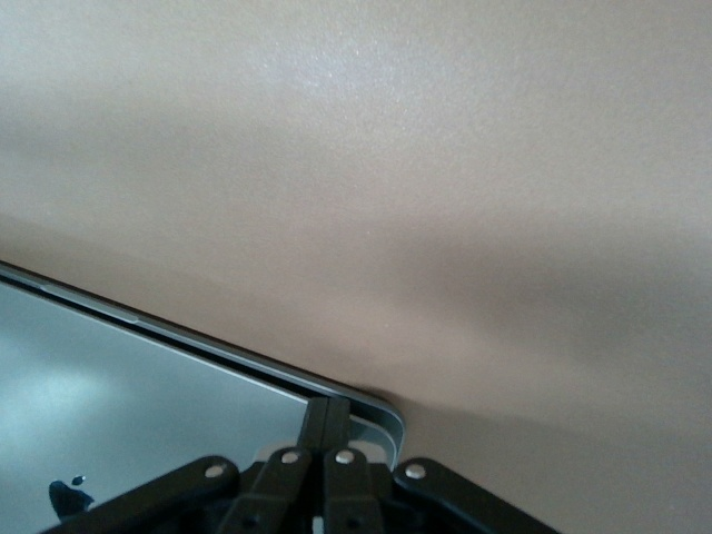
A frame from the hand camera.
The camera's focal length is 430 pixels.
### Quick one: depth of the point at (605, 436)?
about 6.1 inches

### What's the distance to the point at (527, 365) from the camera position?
about 6.2 inches

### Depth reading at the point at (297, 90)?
about 6.2 inches

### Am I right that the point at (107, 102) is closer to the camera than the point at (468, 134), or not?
no

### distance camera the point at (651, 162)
about 5.3 inches

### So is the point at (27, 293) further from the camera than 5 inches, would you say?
yes

